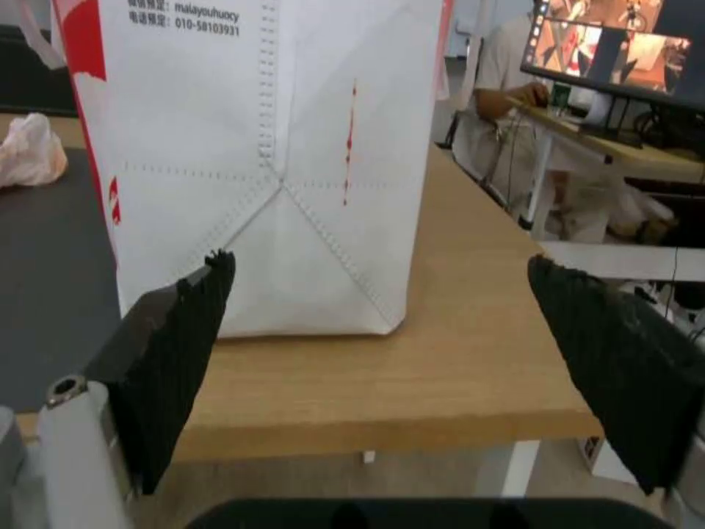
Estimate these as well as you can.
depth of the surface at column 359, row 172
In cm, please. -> Approx. 23.6 centimetres
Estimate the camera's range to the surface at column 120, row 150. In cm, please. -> Approx. 20.9 centimetres
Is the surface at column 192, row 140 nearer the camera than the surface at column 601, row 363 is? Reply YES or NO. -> NO
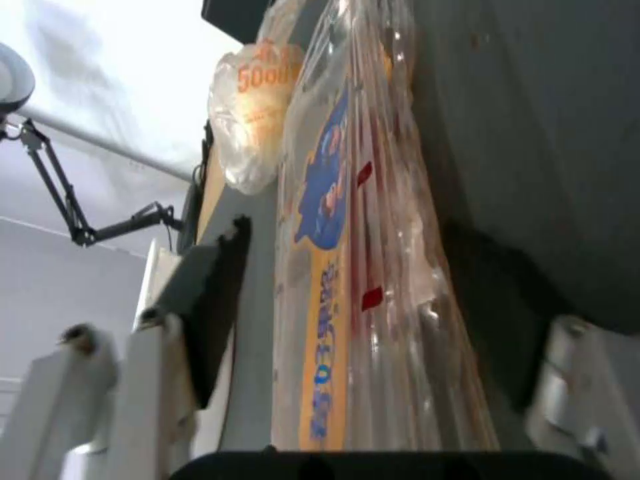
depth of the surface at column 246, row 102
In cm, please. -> Approx. 25.2 centimetres
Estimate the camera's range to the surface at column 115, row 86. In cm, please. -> Approx. 76.5 centimetres
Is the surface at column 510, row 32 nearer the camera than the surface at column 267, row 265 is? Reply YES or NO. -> YES
